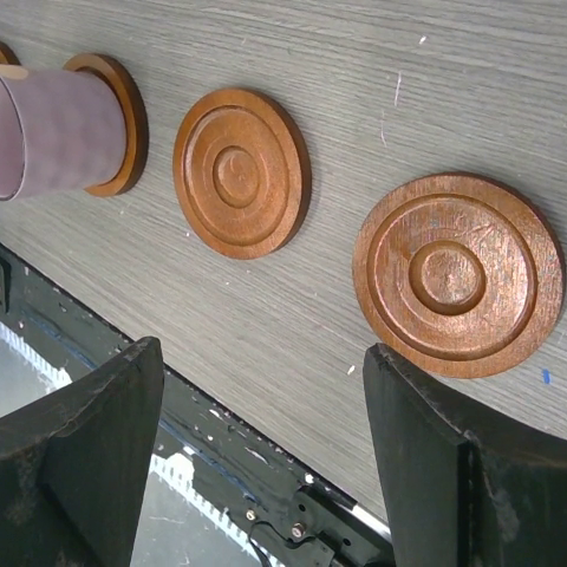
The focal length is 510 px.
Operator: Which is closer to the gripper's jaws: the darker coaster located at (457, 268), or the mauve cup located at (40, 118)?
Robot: darker coaster
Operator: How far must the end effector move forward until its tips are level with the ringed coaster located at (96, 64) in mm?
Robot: 291
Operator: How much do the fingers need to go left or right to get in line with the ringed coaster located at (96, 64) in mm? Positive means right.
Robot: -128
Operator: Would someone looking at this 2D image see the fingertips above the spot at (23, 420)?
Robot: yes
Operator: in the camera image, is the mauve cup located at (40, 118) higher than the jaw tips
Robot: yes
